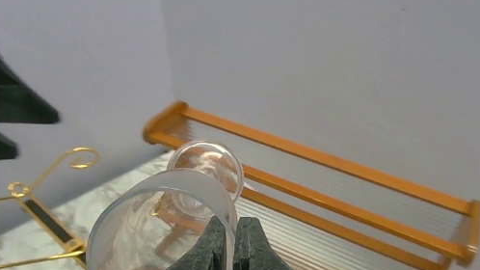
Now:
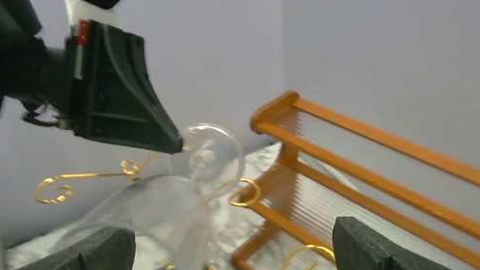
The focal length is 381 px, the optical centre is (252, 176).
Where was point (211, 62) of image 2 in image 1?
[96, 75]
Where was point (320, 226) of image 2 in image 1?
hidden
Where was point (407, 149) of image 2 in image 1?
[286, 147]
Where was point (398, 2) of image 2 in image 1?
[267, 18]
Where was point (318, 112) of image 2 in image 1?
[206, 119]
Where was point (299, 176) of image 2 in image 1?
hidden
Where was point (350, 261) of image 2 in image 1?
on the gripper
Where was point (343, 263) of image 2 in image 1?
on the gripper
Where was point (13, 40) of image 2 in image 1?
moved
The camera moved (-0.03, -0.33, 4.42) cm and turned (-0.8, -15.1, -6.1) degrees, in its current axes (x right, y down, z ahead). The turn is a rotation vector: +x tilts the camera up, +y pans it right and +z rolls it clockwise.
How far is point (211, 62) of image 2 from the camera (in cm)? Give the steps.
In image 1: (96, 75)
Lens distortion: small
Without the rotation = (96, 75) rotated by (0.8, 15.1, 6.1) degrees = (214, 66)
Shift in y = 66 - 62 = 4 px, too small to triangulate
Depth by eye ≈ 85.0 cm
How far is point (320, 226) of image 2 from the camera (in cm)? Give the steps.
In image 1: hidden, so can't triangulate
Depth by eye ≈ 61.9 cm
